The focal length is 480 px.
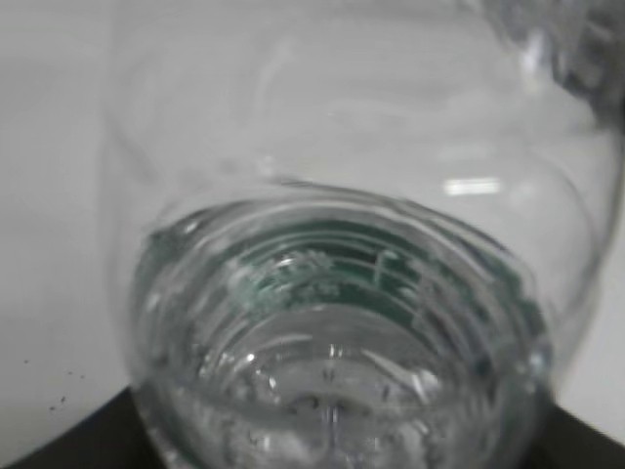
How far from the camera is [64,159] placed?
0.256 meters

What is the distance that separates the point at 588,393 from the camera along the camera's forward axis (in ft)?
0.621

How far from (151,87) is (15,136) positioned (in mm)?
86

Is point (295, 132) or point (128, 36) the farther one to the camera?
point (128, 36)

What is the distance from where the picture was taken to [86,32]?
397 millimetres

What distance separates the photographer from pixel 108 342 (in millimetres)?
173

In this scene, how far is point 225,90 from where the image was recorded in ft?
1.052

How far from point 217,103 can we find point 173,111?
2.9 cm

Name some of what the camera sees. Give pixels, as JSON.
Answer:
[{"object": "bottle", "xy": [331, 323]}]

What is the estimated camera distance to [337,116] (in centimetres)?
31.4

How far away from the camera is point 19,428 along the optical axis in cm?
14.6

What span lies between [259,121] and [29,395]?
7.83 inches

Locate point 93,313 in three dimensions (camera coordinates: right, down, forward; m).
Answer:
(-0.082, 0.036, 0.182)

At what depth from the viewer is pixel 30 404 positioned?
0.499 feet

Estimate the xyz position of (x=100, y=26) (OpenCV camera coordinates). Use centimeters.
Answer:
(-17.9, -16.2, 40.9)

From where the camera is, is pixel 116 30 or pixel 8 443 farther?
pixel 116 30

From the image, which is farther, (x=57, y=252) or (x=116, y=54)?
(x=116, y=54)
